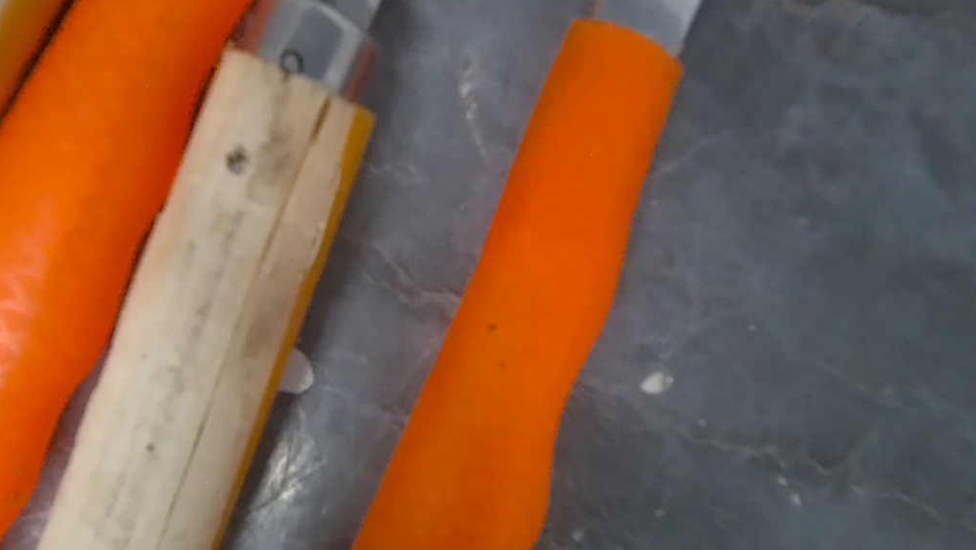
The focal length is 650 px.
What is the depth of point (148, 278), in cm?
8.4
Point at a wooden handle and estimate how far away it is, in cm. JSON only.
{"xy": [230, 266], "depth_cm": 8.1}
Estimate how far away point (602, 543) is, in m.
0.100
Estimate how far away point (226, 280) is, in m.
0.082
